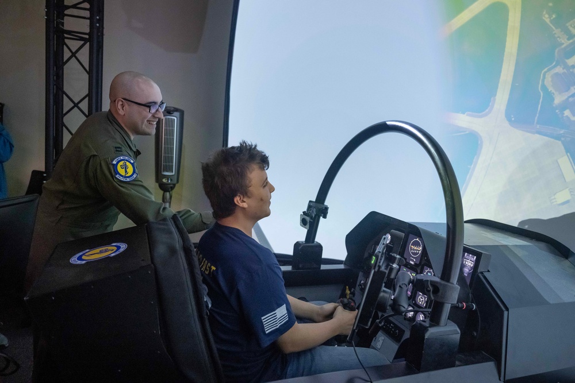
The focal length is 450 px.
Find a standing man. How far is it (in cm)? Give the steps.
Pixel: (103, 175)
Edges: (29, 289), (156, 85)
Apparent span = √((156 - 29)² + (289 - 85)²) = 240 px
Real span ≈ 86.1 cm
Distance = focal length · real span / apparent span = 450 · 86.1 / 240 = 161.4 cm
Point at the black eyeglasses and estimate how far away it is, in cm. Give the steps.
Pixel: (149, 105)
Edges: (119, 97), (164, 108)
Apparent span = √((164 - 119)² + (108 - 97)²) = 46 px
Real span ≈ 18.1 cm
Distance = focal length · real span / apparent span = 450 · 18.1 / 46 = 177.1 cm
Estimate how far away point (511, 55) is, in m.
1.575
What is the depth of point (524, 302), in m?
1.166
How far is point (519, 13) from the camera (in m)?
1.540
